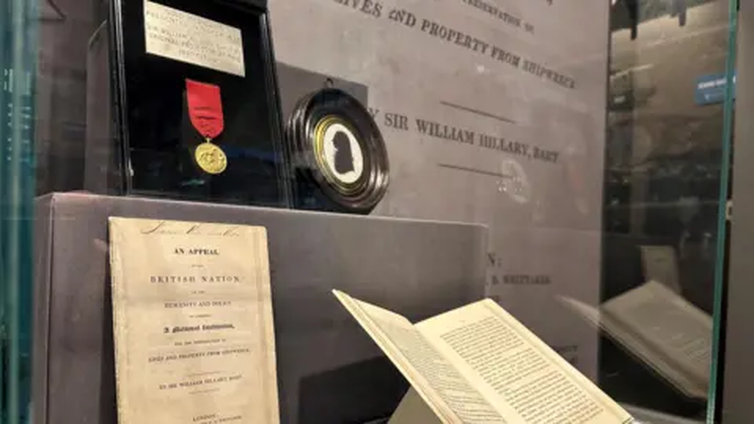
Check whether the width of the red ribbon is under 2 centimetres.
No.

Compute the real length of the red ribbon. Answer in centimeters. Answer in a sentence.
I'd say 5.3 centimetres.

